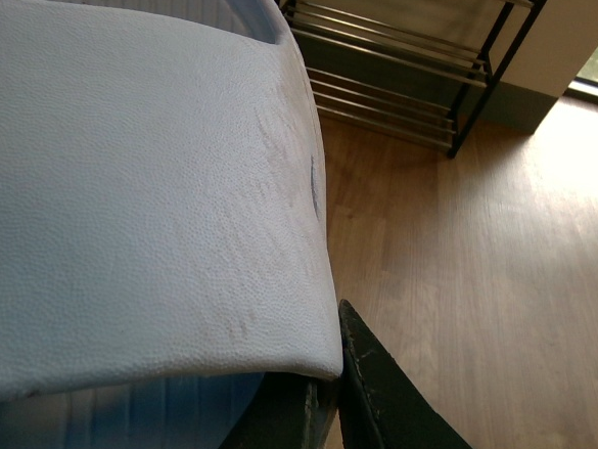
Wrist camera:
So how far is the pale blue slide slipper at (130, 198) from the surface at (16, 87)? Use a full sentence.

The segment joining the pale blue slide slipper at (130, 198) and the surface at (16, 87) has a length of 2.7 cm.

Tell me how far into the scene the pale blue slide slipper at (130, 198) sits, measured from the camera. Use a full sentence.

The image puts the pale blue slide slipper at (130, 198) at a depth of 5.9 cm.

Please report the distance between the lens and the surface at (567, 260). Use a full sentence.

The estimated depth of the surface at (567, 260) from the camera is 80.9 cm.

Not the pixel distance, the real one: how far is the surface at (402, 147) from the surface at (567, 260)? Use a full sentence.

The direct distance between the surface at (402, 147) and the surface at (567, 260) works out to 40.7 cm.

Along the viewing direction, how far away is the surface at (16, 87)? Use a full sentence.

Along the camera's viewing axis, the surface at (16, 87) is 6.3 cm out.

